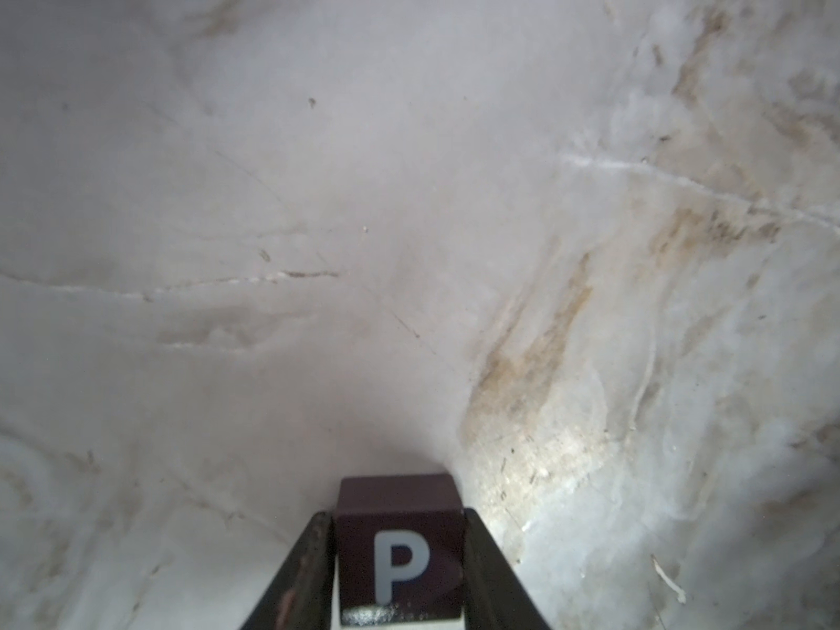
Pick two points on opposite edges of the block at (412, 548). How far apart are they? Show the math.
True span ≈ 2.9 cm
Edge pixels: (337, 552), (462, 547)
Span in pixels = √((462 - 337)² + (552 - 547)²) = 125 px
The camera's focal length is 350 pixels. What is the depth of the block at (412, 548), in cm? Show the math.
Depth = focal length · true span / span in pixels = 350 · 2.9 / 125 = 8.1 cm
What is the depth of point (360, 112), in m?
0.082
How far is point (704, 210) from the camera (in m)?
0.090
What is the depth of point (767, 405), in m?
0.098
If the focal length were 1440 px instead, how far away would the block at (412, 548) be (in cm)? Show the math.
Depth = focal length · true span / span in pixels = 1440 · 2.9 / 125 = 33.4 cm
